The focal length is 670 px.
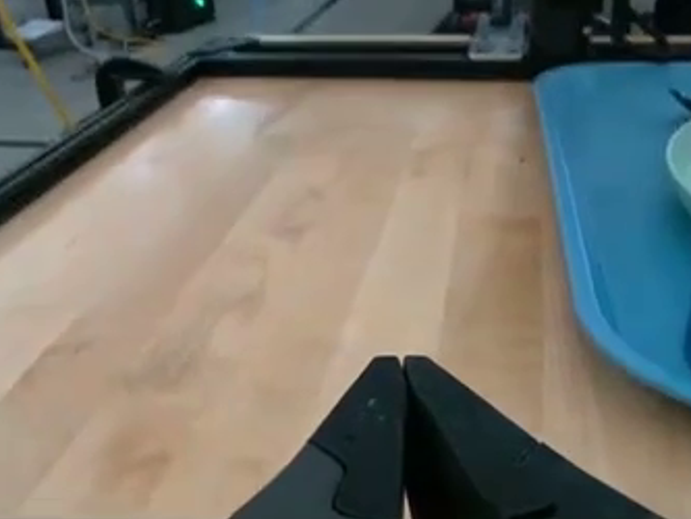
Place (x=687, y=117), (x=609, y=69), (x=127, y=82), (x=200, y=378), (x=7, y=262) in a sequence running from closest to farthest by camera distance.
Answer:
1. (x=200, y=378)
2. (x=7, y=262)
3. (x=687, y=117)
4. (x=609, y=69)
5. (x=127, y=82)

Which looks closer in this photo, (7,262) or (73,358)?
(73,358)

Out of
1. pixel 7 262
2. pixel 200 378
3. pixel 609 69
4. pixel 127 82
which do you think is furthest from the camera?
pixel 127 82

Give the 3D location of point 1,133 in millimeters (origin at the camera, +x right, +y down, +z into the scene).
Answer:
(-1505, -547, 2910)

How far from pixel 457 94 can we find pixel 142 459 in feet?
1.532

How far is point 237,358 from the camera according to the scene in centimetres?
31.6

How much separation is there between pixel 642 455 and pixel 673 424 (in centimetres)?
2.3

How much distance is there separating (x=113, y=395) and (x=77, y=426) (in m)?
0.021

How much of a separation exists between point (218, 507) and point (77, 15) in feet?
14.271

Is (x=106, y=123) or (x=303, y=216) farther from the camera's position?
(x=106, y=123)

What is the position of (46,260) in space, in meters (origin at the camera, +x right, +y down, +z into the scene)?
(-0.181, 0.001, 0.402)

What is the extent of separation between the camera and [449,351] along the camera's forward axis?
312 millimetres

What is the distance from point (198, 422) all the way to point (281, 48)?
0.541 metres

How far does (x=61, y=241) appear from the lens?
0.421m

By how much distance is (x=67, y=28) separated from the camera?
382.7cm

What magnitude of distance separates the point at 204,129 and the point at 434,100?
0.677 feet

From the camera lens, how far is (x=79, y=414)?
287 millimetres

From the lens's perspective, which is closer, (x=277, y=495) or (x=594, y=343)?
(x=277, y=495)

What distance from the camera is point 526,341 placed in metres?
0.315

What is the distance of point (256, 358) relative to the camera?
0.315 metres

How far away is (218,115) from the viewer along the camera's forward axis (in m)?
0.608

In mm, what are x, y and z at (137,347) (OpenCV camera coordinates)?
(-102, 43, 326)

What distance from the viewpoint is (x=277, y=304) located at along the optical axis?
352 millimetres
